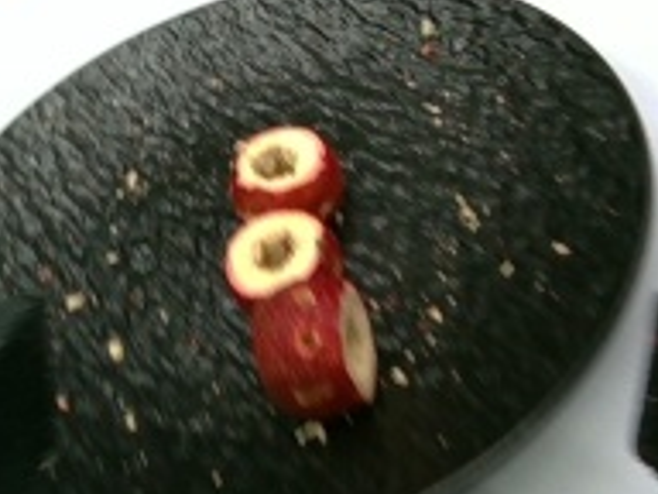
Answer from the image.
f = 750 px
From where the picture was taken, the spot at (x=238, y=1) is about 27.0 centimeters away.
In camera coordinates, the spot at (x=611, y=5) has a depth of 25.0 centimeters.
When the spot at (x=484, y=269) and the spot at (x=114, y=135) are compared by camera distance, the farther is the spot at (x=114, y=135).
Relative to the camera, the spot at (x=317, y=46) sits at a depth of 25.2 centimeters.
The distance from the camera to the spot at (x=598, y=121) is 18.8 centimeters.
